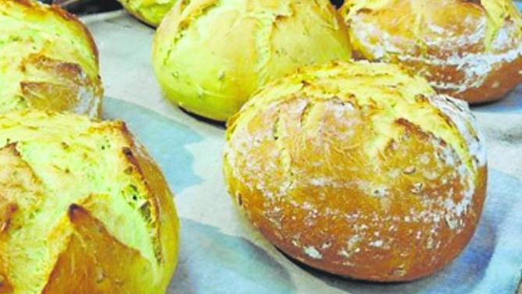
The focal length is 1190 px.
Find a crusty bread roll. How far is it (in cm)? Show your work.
Pixel: (358, 170)
Edges: (228, 135), (483, 201)
Apparent size = √((483 - 228)² + (201 - 135)²) = 263 px
Real size ≈ 17.0 cm
Depth = focal length × real size / apparent size = 1190 × 17.0 / 263 = 76.9 cm
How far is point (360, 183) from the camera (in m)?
0.757
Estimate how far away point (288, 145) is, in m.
0.777
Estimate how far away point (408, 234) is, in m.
0.762
